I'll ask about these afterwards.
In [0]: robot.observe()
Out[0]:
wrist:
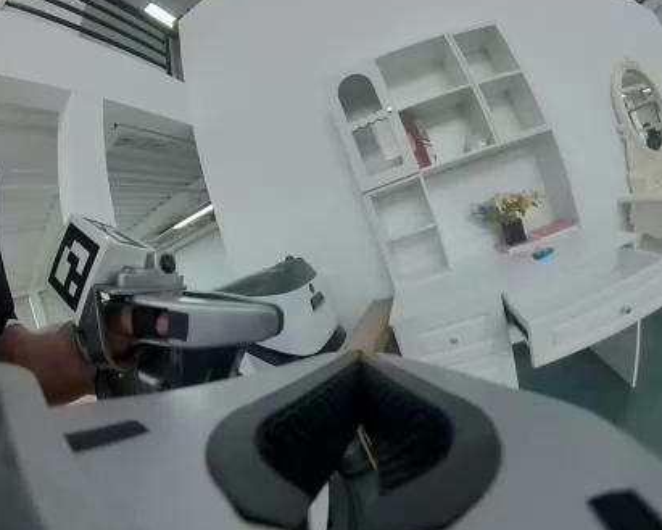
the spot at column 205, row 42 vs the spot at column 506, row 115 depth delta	0.52m
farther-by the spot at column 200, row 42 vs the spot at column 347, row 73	0.52m
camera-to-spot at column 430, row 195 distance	1.24m
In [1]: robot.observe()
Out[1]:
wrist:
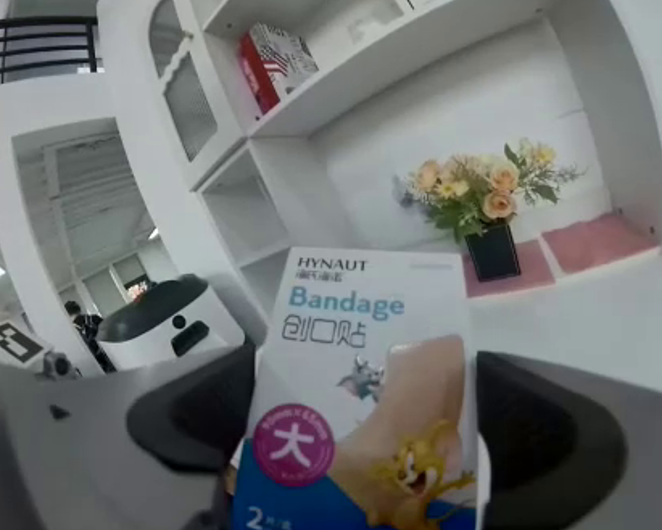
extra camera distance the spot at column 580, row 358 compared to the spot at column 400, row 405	0.13m
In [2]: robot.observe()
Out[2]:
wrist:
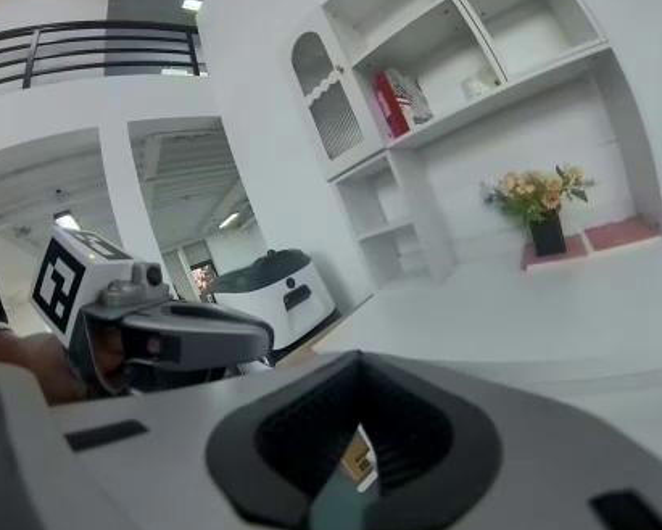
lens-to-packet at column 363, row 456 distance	0.96m
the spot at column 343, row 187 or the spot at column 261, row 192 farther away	the spot at column 261, row 192
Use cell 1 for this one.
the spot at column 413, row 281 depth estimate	0.10m
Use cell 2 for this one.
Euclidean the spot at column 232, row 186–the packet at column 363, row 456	4.46m
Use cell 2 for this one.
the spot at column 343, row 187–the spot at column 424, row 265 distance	0.51m
